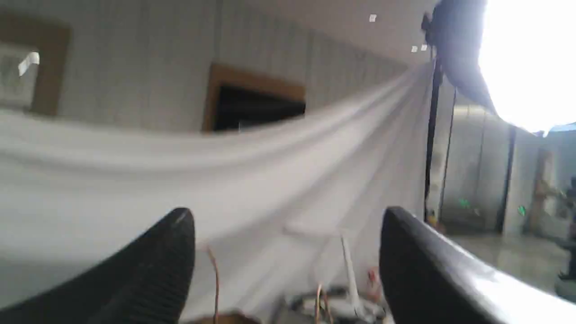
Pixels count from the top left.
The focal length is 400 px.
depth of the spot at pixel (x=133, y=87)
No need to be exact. 322 cm
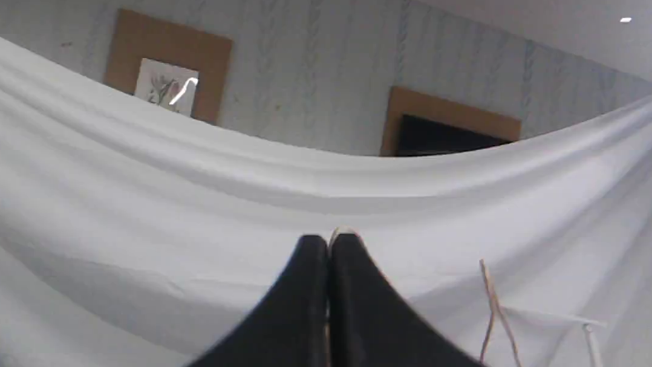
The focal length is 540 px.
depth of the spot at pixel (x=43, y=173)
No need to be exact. 111 cm
